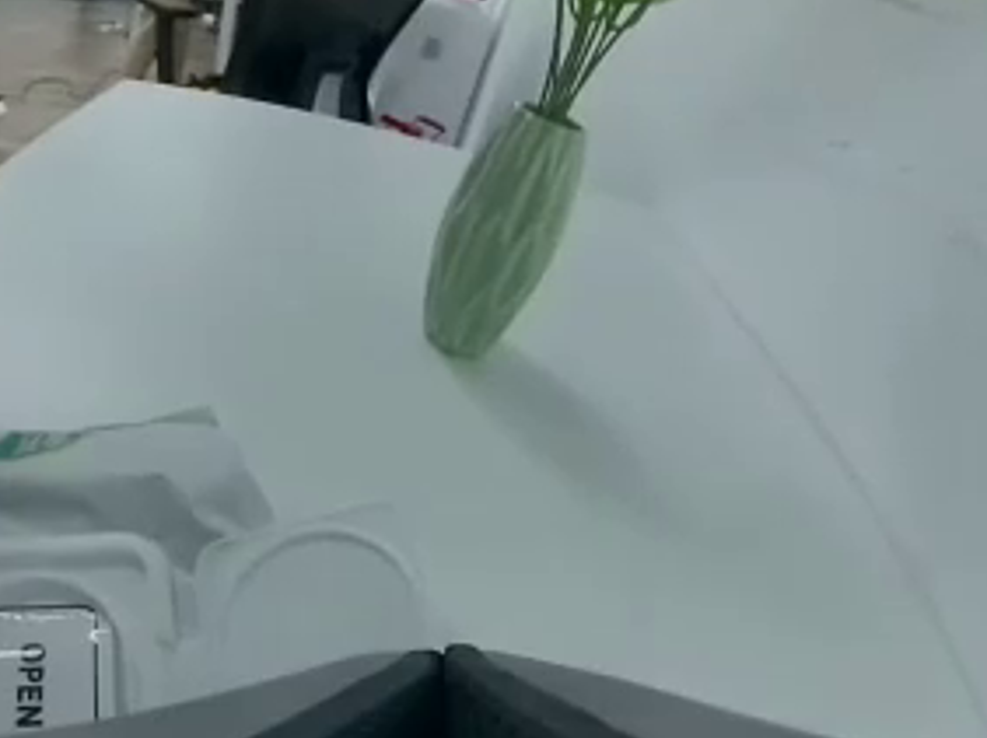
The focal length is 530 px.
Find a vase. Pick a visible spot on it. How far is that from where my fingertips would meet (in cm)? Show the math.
Where the fingertips would meet: at (408, 638), depth ≈ 10.7 cm
Vase: at (505, 222), depth ≈ 22.6 cm
Ahead = object depth - fingertip depth = 22.6 - 10.7 = 11.9 cm
Right of the fingertips ≈ 3.5 cm
Down from the fingertips ≈ -12.7 cm
Distance = sqrt(ahead^2 + right^2 + down^2) = sqrt(11.9^2 + 3.5^2 + (-12.7)^2) = 17.8 cm
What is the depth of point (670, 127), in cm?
61.7
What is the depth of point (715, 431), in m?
0.316
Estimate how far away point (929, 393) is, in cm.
28.9
